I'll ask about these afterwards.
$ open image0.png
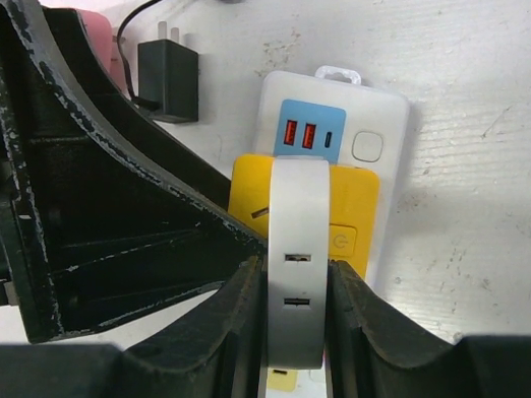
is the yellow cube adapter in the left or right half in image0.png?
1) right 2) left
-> 1
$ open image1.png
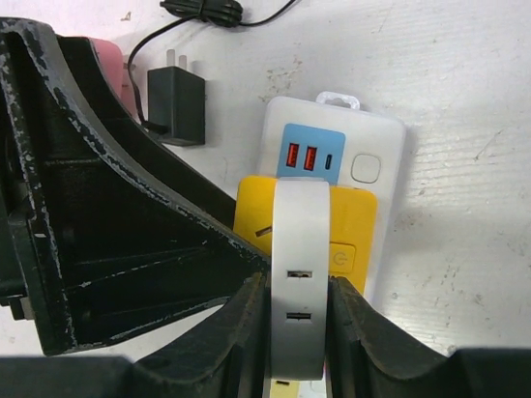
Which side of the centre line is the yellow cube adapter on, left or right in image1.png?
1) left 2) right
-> 2
